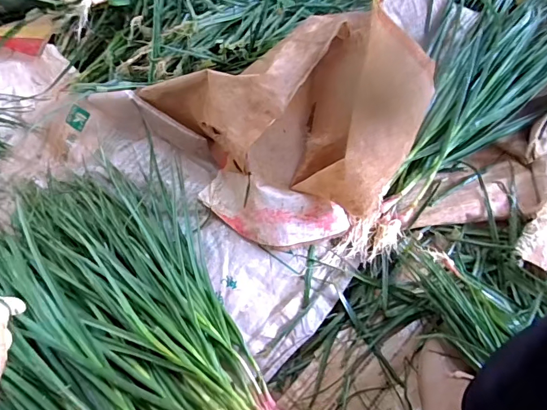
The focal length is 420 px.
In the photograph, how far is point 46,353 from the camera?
0.534 meters

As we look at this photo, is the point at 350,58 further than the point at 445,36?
No

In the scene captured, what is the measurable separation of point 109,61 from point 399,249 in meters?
0.709

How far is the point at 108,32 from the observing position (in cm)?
93.8

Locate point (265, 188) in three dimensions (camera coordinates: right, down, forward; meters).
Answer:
(-0.014, -0.027, 0.670)

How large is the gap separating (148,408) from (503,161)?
76.4 cm

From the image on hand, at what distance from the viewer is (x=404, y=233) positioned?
0.738 meters

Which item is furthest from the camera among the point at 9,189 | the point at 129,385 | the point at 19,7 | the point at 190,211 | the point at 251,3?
the point at 19,7

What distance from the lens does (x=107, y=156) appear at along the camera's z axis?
2.622 ft

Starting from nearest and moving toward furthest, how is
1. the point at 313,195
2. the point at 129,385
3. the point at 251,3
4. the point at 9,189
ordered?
the point at 129,385, the point at 313,195, the point at 9,189, the point at 251,3

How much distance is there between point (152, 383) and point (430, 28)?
0.782 metres

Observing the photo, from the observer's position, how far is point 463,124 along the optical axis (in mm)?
765

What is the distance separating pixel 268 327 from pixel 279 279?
8.0cm

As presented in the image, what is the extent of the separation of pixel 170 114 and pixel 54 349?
1.446 ft

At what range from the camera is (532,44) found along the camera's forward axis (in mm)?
804

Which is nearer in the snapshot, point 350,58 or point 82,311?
point 82,311

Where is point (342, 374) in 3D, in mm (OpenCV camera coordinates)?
(106, 263, 658)

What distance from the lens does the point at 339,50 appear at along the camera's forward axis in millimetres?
685

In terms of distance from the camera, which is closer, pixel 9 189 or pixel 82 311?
pixel 82 311

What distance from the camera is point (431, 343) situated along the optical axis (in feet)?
2.180

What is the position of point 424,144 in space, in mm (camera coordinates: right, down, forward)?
(281, -113, 778)

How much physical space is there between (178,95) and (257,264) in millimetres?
341

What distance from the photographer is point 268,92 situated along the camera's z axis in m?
0.614
